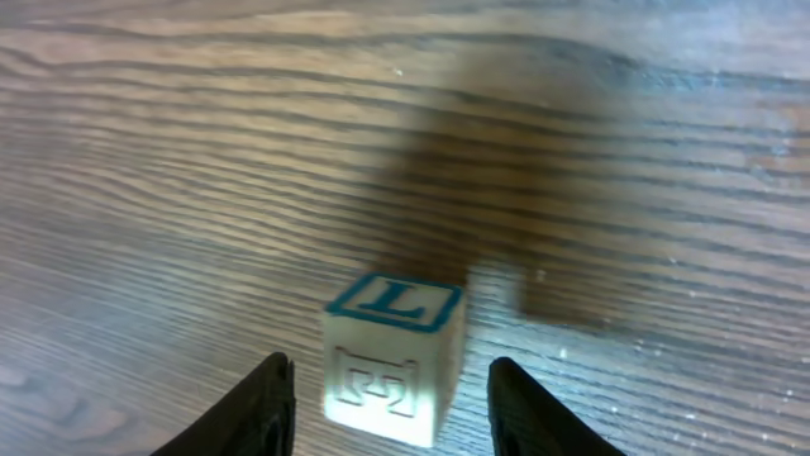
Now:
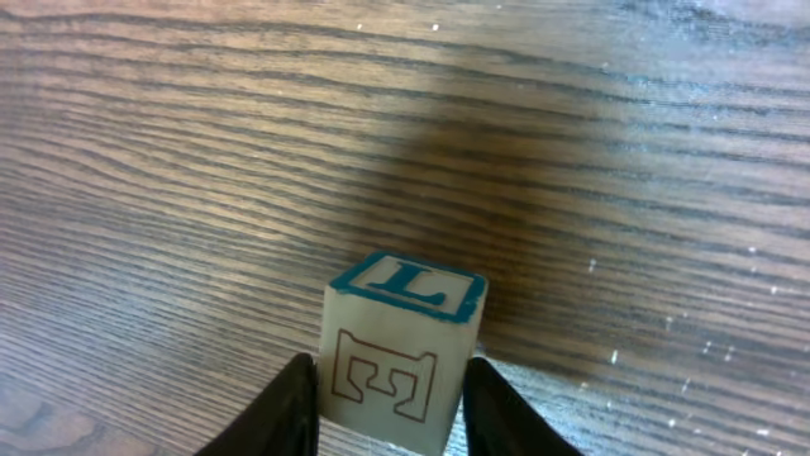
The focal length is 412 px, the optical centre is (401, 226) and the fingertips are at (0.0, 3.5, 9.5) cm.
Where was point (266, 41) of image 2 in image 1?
[257, 84]
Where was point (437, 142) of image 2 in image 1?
[403, 170]
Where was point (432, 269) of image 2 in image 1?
[416, 285]
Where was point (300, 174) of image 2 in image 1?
[291, 198]
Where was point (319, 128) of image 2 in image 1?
[305, 159]
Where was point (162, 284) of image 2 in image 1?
[179, 294]
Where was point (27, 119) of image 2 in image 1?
[57, 152]
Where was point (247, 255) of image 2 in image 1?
[248, 268]
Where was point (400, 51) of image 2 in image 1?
[371, 92]
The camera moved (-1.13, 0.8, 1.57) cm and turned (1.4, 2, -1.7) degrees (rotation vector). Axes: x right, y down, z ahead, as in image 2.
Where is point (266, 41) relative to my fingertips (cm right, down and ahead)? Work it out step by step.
Match in image 1: (257, 84)
Lens distortion: small
With the camera's turn undone = (257, 84) rotated by (-1.4, -2, 1.7) degrees = (246, 89)
Disparity in y = 89 - 41 = 48 px
Pixels from centre = 89 - 226 = -137 px
Depth = (focal length × move down - pixels from centre × move ahead) / disparity = (412 × 0.8 - (-137) × 1.57) / 48 = (329.6 - (-215.09)) / 48 = 544.69 / 48 = 11.3 cm
Right of the camera = (x - centre x) × depth / focal length = (266 - 401) × 11.3 / 412 = -3.7 cm
Down from the camera = (y - centre y) × depth / focal length = (41 - 226) × 11.3 / 412 = -5.1 cm
From the fingertips = (right, down, depth) - fingertips = (-3.7, -5.1, 11.3) - (0.0, 3.5, 9.5) = (-3.7, -8.6, 1.8) cm
Would closing now pinch that exact spot? no
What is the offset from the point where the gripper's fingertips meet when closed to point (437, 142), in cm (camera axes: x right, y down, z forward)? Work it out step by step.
Match in image 1: (403, 170)
Lens distortion: small
With the camera's turn undone = (403, 170) rotated by (-1.4, -2, 1.7) degrees = (390, 180)
Disparity in x = 390 - 437 = -47 px
Pixels from centre = 390 - 401 = -11 px
Depth = (focal length × move right - pixels from centre × move ahead) / disparity = (412 × (-1.13) - (-11) × 1.57) / (-47) = (-465.56 - (-17.27)) / (-47) = -448.29 / (-47) = 9.5 cm
Right of the camera = (x - centre x) × depth / focal length = (437 - 401) × 9.5 / 412 = 0.8 cm
Down from the camera = (y - centre y) × depth / focal length = (142 - 226) × 9.5 / 412 = -1.9 cm
From the fingertips = (right, down, depth) - fingertips = (0.8, -1.9, 9.5) - (0.0, 3.5, 9.5) = (0.8, -5.4, 0.0) cm
Would closing now pinch that exact spot? no
